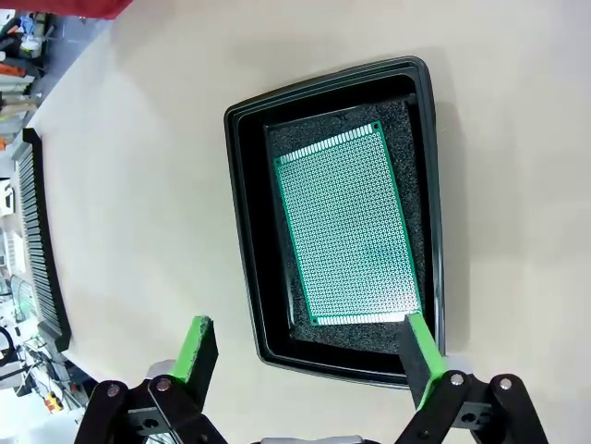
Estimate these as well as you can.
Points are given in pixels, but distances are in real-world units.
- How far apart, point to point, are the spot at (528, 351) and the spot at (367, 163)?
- ~15.8cm
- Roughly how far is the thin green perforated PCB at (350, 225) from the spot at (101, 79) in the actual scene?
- ~39.9cm
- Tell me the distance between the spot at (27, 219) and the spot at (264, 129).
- ~72.7cm
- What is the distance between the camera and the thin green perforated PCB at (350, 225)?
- ~20.6cm
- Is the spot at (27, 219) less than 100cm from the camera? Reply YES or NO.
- YES
